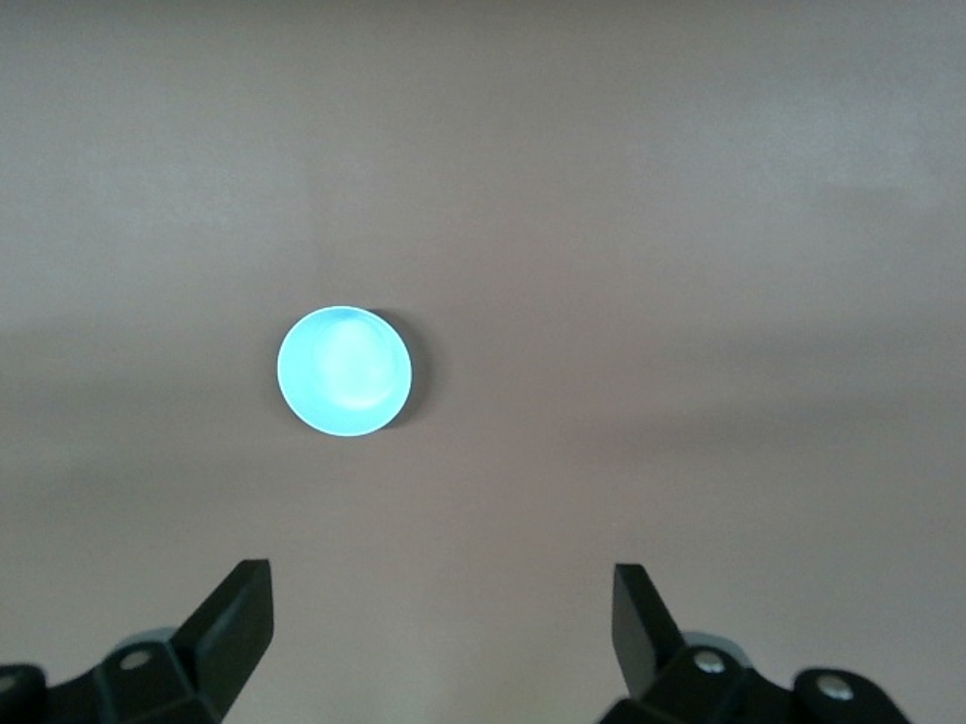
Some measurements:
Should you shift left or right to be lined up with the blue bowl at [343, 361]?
left

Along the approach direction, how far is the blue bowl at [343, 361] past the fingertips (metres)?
0.402 metres

